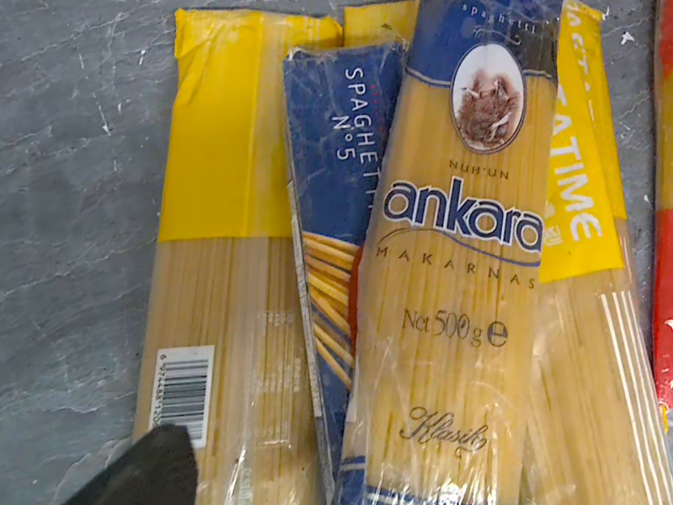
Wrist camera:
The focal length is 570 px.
1. Can you measure the spot at pixel <638, 432> to the Ankara bag near <455, 271>? Use a full sentence.
The Euclidean distance from the spot at pixel <638, 432> to the Ankara bag near <455, 271> measures 4.2 in.
2. Can you tell how far the Ankara bag near <455, 271> is from the camera? Use a full sentence.
Seen from the camera, the Ankara bag near <455, 271> lies at a depth of 9.5 in.
3. How far back from the lens is the spot at pixel <57, 300>? Use a full sentence.
The distance between the lens and the spot at pixel <57, 300> is 12.7 in.
4. Report the depth value at the spot at pixel <638, 432>. Use a full sentence.
The distance from the camera to the spot at pixel <638, 432> is 9.6 in.
5. Range to the spot at pixel <457, 275>? Use a full sentence.
The spot at pixel <457, 275> appears at a camera distance of 9.4 in.
6. For the spot at pixel <429, 275> and the spot at pixel <20, 102>, which is farther from the camera? Use a full sentence.
Of the spot at pixel <429, 275> and the spot at pixel <20, 102>, the camera is farther from the spot at pixel <20, 102>.
7. Compute the norm of the vector from the spot at pixel <237, 31> to the spot at pixel <20, 102>. Use a full sentence.
The spot at pixel <20, 102> lies at a distance from the spot at pixel <237, 31> of about 4.6 in.
